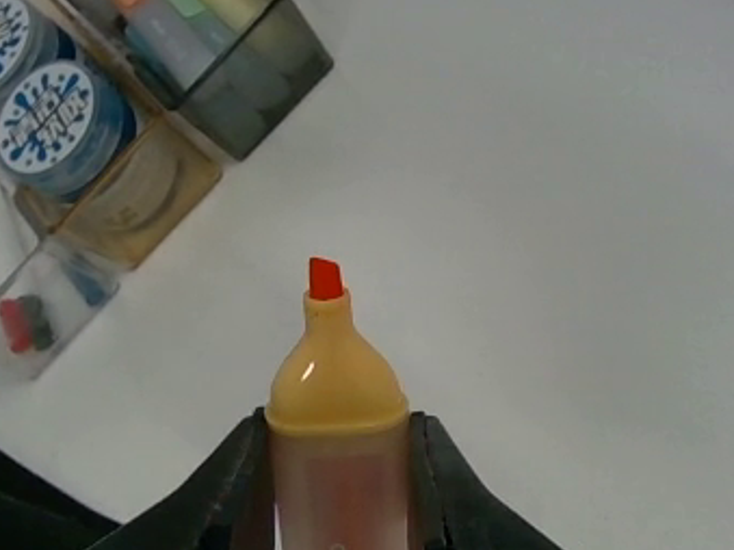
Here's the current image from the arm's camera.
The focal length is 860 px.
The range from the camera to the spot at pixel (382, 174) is 42.1 cm.
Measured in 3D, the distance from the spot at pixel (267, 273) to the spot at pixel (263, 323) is 2.6 cm.
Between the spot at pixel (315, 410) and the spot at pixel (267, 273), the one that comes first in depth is the spot at pixel (315, 410).
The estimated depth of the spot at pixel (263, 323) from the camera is 41.7 cm.
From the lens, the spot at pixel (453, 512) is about 9.7 cm away.
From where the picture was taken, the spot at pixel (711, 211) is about 35.5 cm away.
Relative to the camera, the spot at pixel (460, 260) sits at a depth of 38.9 cm.
